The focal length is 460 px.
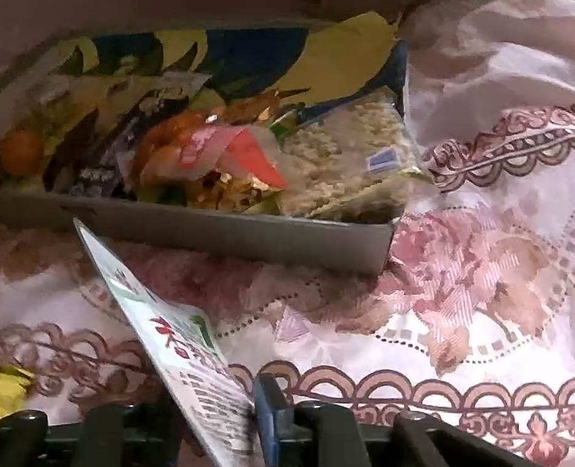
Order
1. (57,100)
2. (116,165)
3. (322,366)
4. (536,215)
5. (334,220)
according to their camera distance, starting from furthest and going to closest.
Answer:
(57,100)
(116,165)
(536,215)
(334,220)
(322,366)

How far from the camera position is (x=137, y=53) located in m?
0.43

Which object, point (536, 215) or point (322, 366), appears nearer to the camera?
point (322, 366)

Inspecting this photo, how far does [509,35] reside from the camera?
341mm

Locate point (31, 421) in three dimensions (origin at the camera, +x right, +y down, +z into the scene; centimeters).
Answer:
(-5.1, 3.8, 7.7)

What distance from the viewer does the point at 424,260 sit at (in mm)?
249

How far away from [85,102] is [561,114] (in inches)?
14.42

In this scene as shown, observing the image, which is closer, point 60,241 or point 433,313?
point 433,313

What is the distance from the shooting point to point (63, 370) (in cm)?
19.4

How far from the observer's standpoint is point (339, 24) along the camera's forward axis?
381 mm

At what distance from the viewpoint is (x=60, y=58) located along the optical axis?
1.429ft

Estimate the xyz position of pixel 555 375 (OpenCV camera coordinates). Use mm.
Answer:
(130, 63, 185)

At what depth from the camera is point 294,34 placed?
398 mm

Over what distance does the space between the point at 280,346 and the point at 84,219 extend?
135mm

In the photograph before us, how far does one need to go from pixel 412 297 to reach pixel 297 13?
505mm

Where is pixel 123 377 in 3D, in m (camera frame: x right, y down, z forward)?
(-0.074, 0.066, 0.195)

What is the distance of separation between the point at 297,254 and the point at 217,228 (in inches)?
1.64

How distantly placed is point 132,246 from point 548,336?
8.96 inches

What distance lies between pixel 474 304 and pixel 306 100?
206 mm

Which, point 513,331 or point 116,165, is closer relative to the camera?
point 513,331

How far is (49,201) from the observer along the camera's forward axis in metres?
0.24

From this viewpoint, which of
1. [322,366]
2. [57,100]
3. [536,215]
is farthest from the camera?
[57,100]

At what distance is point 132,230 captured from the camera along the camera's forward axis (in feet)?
0.79
